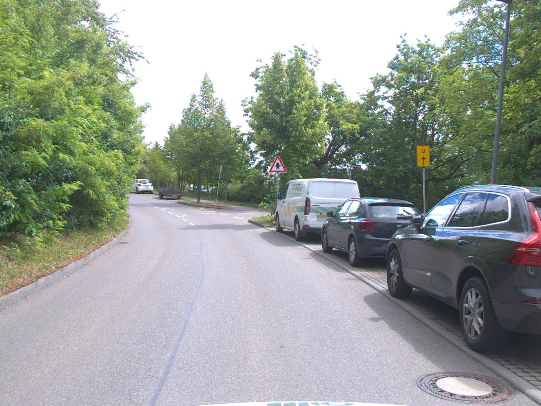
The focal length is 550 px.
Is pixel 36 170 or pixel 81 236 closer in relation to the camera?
pixel 36 170

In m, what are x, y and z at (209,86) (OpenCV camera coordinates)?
(-4.80, -8.79, 43.14)

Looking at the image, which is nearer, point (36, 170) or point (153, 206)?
point (36, 170)

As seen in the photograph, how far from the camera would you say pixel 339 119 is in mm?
41137

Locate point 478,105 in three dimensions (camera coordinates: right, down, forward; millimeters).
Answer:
(7971, -3559, 20684)

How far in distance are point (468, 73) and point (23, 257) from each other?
1913 centimetres

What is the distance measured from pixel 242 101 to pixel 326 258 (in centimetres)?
3662

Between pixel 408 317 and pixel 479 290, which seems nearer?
pixel 479 290

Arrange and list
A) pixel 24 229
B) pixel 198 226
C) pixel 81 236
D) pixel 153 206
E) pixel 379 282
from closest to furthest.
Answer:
pixel 379 282 → pixel 24 229 → pixel 81 236 → pixel 198 226 → pixel 153 206

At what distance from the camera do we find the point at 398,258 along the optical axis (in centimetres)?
846

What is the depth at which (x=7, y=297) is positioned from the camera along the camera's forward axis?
7.65 m

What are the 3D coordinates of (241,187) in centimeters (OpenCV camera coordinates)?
(-246, -123, 4676)

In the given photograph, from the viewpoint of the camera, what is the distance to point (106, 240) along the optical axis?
1524cm

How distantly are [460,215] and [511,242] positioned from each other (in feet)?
4.56

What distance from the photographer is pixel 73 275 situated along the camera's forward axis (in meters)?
10.6

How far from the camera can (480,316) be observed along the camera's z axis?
5552 mm

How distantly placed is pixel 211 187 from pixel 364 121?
24.5 meters

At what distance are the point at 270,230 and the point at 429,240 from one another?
14.8 meters

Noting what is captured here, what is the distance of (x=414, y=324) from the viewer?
6.69 m

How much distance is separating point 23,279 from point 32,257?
1298 mm

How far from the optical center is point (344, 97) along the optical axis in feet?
159

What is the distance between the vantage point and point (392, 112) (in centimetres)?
4649

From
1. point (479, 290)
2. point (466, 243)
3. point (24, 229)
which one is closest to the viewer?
point (479, 290)
